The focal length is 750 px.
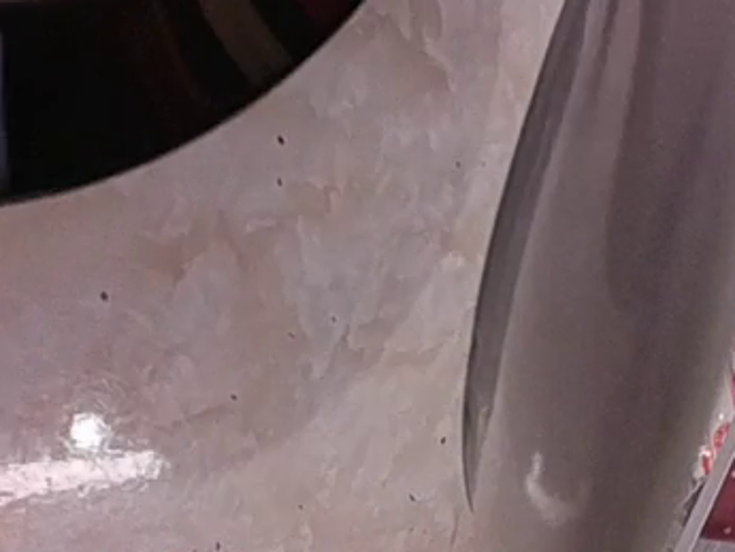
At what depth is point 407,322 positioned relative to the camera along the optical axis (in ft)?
0.978

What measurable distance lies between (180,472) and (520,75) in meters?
0.201

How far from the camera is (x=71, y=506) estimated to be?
199mm

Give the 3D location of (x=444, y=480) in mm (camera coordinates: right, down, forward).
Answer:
(38, 105, 378)

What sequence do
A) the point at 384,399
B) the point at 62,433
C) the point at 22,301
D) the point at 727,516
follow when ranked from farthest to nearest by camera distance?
the point at 727,516
the point at 384,399
the point at 62,433
the point at 22,301

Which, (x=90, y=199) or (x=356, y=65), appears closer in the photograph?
(x=90, y=199)

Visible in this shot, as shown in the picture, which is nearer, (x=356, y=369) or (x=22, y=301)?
(x=22, y=301)

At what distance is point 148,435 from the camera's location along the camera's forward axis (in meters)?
0.214

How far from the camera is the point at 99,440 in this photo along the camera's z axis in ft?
0.654

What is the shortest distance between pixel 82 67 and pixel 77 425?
0.105 metres

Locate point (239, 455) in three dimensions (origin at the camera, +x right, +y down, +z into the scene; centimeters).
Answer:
(-4.4, 6.0, 24.9)

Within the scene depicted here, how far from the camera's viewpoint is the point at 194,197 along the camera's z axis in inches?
7.75

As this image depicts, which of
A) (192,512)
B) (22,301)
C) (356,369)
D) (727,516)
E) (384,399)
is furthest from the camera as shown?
(727,516)

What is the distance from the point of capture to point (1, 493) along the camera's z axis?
179 millimetres

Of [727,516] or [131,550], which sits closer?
[131,550]

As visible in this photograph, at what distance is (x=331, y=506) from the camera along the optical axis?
305mm

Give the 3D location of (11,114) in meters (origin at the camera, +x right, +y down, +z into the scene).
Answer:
(-0.061, -0.026, 0.116)

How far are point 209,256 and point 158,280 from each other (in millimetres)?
18

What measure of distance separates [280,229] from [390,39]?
69 mm

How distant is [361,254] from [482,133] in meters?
0.075

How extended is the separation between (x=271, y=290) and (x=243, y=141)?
5.1 cm

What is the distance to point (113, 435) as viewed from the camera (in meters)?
0.204

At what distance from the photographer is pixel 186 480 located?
0.232 meters
